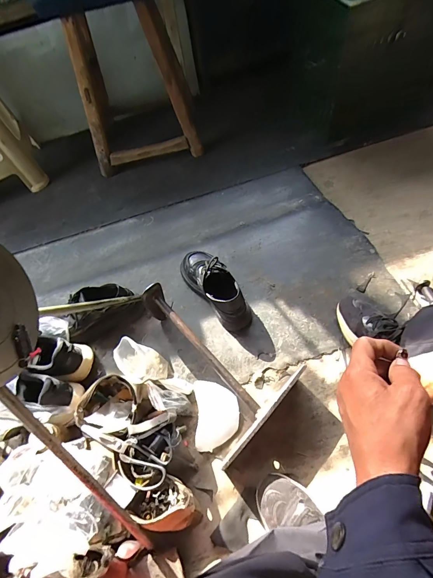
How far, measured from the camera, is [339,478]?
576 mm

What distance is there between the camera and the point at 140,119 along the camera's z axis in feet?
3.36

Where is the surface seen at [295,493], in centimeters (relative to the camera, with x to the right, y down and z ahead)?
(13.5, 34.8, 53.3)

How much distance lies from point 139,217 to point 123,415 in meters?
0.56

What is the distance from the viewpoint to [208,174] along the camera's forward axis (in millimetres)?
1041

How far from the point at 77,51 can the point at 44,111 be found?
1.299 feet

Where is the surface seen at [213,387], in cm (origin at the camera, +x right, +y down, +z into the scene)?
(-0.6, 21.6, 68.6)

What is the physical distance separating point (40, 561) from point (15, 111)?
1253 mm

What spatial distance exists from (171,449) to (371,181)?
0.80 m

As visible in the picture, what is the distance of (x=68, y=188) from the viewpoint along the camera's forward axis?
100.5 centimetres

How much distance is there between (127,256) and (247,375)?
18.47 inches

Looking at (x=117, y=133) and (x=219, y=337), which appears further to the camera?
(x=117, y=133)

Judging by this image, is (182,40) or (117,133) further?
(117,133)

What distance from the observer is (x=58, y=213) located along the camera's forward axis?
0.97 meters

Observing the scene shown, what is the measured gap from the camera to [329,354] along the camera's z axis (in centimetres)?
69.1

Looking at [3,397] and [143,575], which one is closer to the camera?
[3,397]

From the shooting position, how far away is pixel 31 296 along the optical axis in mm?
417

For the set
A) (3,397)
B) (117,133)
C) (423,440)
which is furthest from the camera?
(117,133)

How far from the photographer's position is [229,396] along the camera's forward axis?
67.4cm

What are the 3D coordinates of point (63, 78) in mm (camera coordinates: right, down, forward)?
(-467, -644, 959)

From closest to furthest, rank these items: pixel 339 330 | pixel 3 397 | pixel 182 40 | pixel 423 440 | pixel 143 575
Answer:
pixel 423 440, pixel 3 397, pixel 143 575, pixel 339 330, pixel 182 40

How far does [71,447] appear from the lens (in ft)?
1.88

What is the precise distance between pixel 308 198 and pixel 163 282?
1.492 ft
